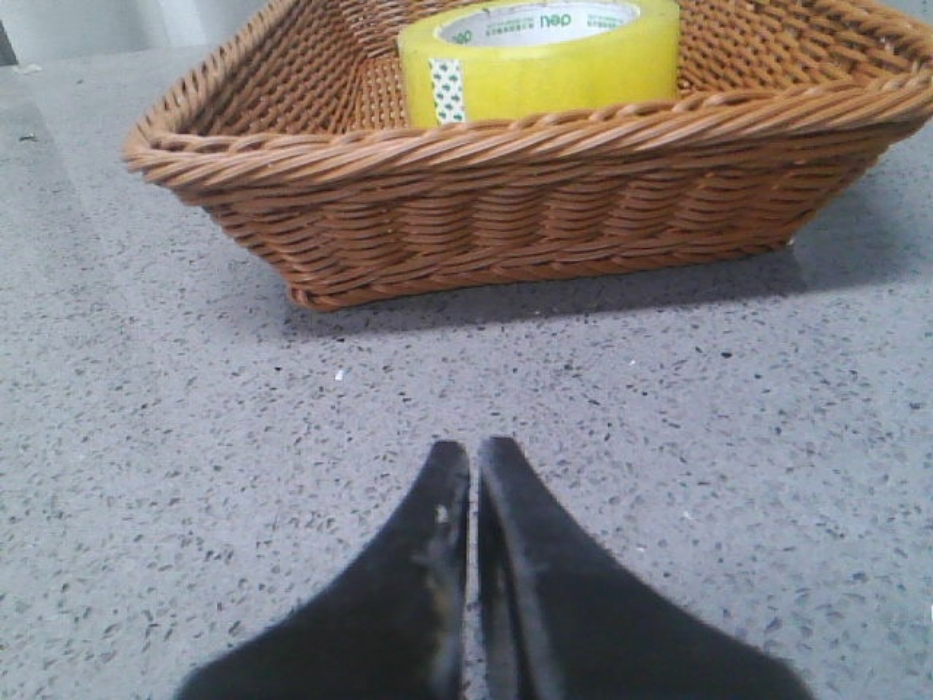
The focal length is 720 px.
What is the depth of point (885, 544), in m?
0.152
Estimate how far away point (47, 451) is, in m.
0.204
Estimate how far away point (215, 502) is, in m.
0.181
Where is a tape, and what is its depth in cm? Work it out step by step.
Location: (540, 59)
Opposite edges: (401, 69), (678, 44)
Size in the image = sqrt((678 - 401)**2 + (69 - 44)**2) = 278 px
Physical size ~ 10.4 cm
Depth = focal length * physical size / size in the image = 720 * 10.4 / 278 = 26.9 cm
